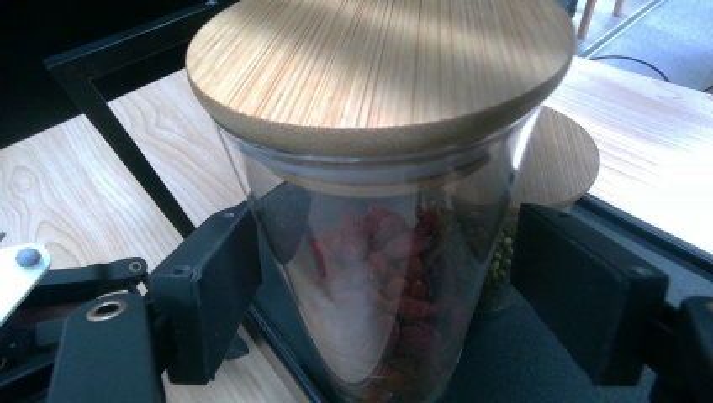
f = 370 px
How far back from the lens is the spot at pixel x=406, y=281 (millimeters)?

78 mm

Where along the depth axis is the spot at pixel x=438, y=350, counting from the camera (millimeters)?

110 mm

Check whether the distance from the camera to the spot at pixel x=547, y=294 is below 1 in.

no

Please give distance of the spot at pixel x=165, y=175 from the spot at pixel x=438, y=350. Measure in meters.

0.288 m

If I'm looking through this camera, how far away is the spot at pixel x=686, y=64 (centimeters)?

146.9 cm

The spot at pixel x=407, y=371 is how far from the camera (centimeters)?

11.5 cm

